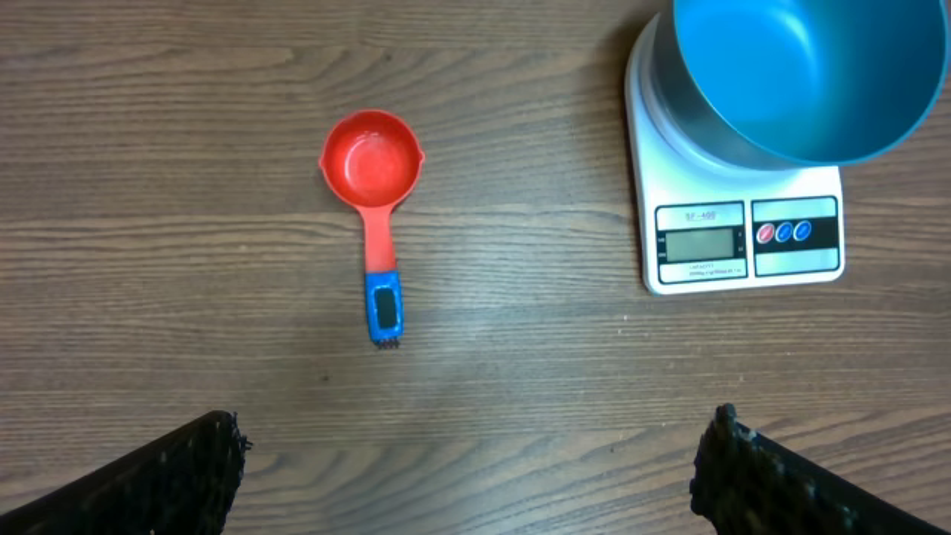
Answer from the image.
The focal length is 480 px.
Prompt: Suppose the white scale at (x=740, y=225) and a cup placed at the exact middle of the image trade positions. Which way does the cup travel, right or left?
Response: Right.

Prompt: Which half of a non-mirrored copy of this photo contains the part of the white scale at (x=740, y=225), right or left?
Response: Right.

